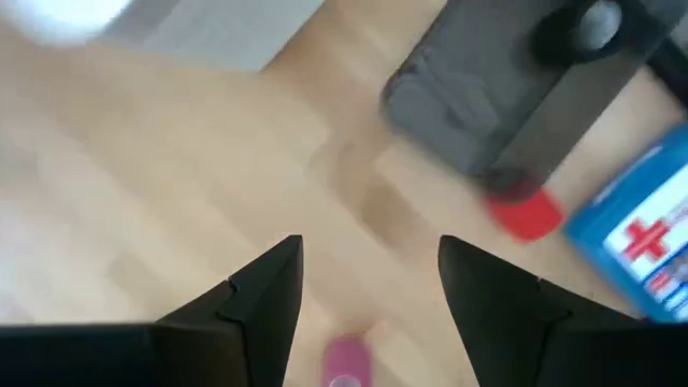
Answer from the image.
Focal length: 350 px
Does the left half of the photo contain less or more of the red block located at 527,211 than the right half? Less.
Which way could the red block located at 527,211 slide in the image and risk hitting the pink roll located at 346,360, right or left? Left.
